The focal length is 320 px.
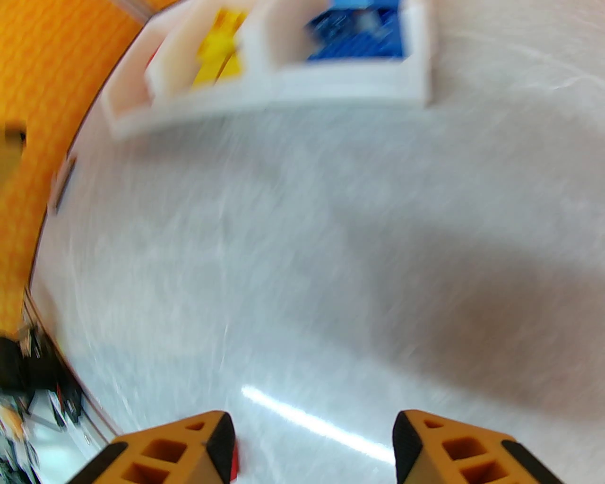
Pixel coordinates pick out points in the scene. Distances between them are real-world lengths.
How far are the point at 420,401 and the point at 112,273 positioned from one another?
1.079 ft

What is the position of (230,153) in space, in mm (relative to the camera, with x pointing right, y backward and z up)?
(-66, -263, 94)

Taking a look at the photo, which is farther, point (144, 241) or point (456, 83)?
point (144, 241)

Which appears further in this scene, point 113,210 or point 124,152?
point 124,152

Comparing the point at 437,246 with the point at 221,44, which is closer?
the point at 437,246

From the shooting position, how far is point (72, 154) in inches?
18.85

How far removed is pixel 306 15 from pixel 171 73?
14.0 cm

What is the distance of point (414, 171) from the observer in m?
0.192

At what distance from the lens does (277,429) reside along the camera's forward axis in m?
0.195

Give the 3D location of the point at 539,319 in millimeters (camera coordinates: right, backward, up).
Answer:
(135, -142, -35)

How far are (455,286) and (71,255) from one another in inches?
19.26

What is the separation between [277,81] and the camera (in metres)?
0.200

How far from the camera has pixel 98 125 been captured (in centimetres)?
44.1

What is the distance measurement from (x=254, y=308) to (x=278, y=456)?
0.110 m

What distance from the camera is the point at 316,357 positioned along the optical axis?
195mm

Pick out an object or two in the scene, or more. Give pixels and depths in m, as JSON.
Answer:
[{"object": "containers", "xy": [330, 80], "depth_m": 0.185}]

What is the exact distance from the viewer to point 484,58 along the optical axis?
0.181 meters

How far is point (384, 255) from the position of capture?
0.190 m
